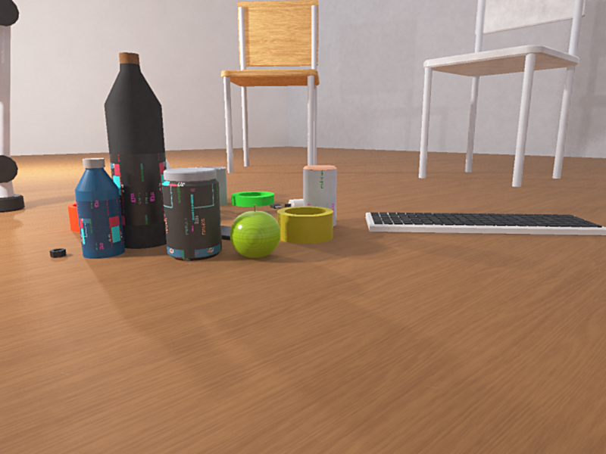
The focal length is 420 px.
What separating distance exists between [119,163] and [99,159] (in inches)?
1.53

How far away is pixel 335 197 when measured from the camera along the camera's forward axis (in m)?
0.828

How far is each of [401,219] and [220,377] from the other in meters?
0.597

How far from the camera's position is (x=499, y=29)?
178.9 cm

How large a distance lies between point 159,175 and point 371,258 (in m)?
0.371

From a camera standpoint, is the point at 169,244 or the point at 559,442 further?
the point at 169,244

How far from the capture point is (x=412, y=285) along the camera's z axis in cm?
52.6

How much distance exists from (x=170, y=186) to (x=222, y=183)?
1.605 ft

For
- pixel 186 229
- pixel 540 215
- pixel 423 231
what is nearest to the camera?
pixel 186 229

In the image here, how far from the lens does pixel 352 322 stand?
42.5 centimetres

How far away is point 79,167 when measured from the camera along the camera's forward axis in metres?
2.322

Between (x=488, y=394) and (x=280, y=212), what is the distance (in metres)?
0.501

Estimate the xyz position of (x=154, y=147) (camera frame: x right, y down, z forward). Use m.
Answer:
(-0.241, -0.128, 0.679)

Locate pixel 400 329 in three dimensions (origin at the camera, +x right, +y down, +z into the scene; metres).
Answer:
(0.095, 0.100, 0.410)

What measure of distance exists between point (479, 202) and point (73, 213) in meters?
0.978

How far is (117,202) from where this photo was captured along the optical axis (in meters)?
0.650

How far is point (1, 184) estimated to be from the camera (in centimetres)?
101.9

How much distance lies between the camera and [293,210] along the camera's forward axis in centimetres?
79.4

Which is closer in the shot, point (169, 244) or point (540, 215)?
point (169, 244)

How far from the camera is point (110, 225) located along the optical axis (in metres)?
0.642

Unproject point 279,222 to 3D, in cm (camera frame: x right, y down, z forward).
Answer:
(-4.2, -0.9, 74.7)

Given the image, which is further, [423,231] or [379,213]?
[379,213]

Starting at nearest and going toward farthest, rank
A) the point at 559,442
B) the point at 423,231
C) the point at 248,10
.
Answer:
the point at 559,442 → the point at 423,231 → the point at 248,10
